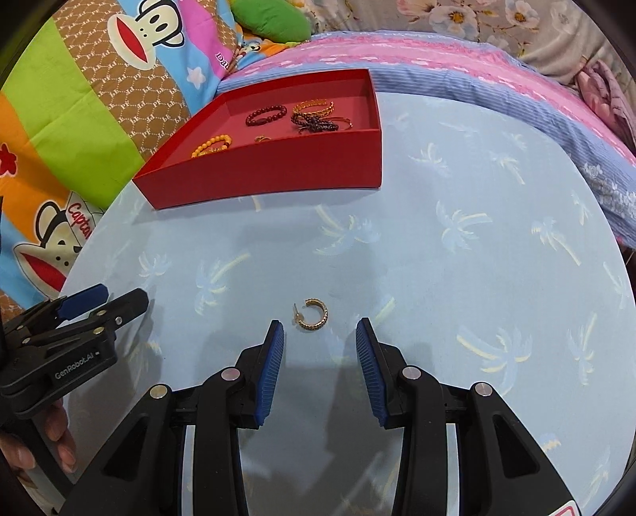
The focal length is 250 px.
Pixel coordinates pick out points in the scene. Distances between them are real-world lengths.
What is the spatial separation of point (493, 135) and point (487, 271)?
8.27 inches

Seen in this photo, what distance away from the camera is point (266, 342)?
101 millimetres

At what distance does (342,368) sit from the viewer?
117 millimetres

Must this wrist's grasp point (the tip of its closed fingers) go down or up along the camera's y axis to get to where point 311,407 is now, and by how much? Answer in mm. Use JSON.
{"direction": "down", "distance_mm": 34}

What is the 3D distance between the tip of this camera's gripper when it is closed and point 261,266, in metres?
0.06

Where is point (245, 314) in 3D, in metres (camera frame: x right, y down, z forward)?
(-0.045, 0.029, 0.143)

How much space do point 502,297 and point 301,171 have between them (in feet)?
0.54

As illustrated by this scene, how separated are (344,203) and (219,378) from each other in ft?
0.48

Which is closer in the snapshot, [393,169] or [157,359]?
[157,359]

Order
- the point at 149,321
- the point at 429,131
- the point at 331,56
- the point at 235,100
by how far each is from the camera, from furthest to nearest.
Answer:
the point at 331,56, the point at 235,100, the point at 429,131, the point at 149,321

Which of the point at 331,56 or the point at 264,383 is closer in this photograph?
the point at 264,383

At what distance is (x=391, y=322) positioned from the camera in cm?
12.6

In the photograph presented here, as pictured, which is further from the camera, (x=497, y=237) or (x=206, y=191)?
(x=206, y=191)

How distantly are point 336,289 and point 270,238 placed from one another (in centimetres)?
6.3

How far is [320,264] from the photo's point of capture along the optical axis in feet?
0.50

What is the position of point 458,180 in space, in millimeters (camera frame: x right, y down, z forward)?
(118, -73, 175)

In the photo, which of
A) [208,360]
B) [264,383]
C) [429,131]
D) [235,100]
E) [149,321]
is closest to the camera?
[264,383]

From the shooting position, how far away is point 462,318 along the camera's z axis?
118 millimetres

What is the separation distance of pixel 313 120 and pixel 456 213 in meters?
0.19

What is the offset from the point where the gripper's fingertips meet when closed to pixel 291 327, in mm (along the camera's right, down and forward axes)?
(-16, -3, 5)

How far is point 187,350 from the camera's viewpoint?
13.6 centimetres

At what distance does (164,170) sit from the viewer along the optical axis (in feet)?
0.58

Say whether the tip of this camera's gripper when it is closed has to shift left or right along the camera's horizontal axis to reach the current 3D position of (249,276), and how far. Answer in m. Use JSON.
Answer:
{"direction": "left", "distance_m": 0.047}

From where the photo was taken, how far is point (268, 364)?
0.296 ft

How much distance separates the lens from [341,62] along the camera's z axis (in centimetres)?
35.6

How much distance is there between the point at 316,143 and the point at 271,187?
0.189 ft

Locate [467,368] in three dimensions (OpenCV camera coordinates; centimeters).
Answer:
(7.7, 5.2, 10.3)
